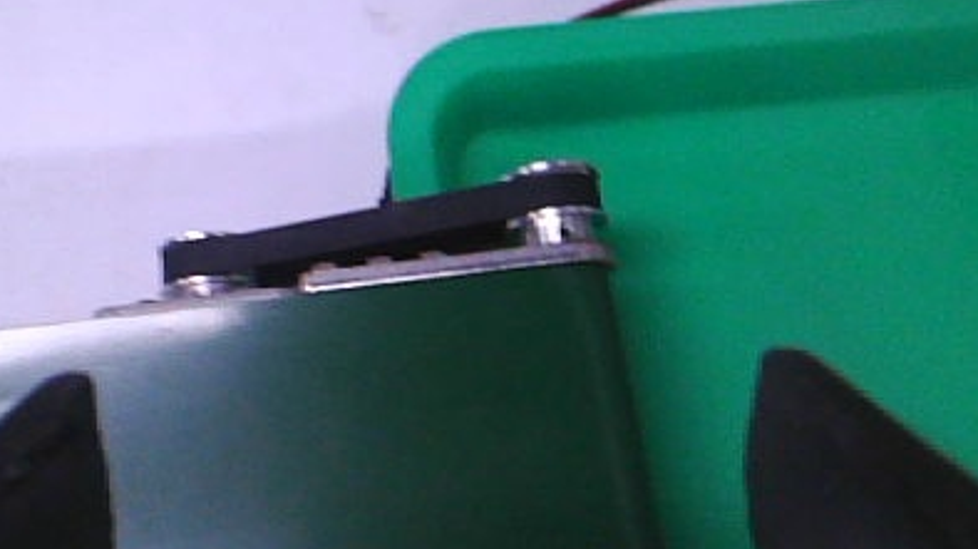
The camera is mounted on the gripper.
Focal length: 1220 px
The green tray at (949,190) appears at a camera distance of 39 centimeters.
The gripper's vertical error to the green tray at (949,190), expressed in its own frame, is 8 centimeters down.
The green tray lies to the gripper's right.
